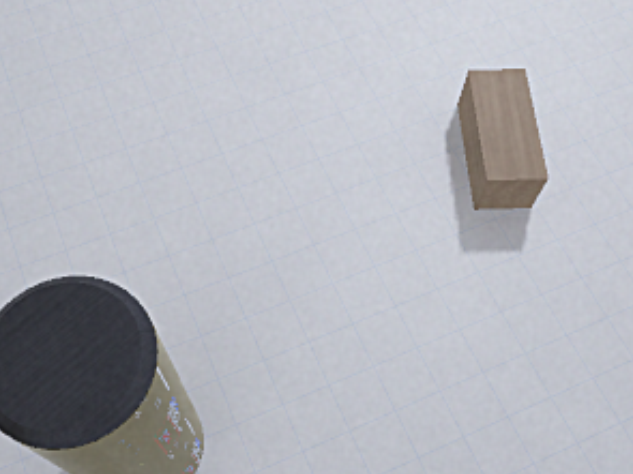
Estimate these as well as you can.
**Camera distance of the point at (428, 303)?
A: 709 millimetres
B: 368 millimetres
C: 2631 millimetres
D: 1366 millimetres**
B

**When you look at this picture and think about how far things are from the camera, which would you say is nearer, the can @ (91, 389) or the block @ (501, 140)?
A: the can
B: the block**
A

**How far is the point at (226, 457) from where the picture was taken?
A: 605 millimetres
B: 1104 millimetres
C: 331 millimetres
D: 2016 millimetres**
C

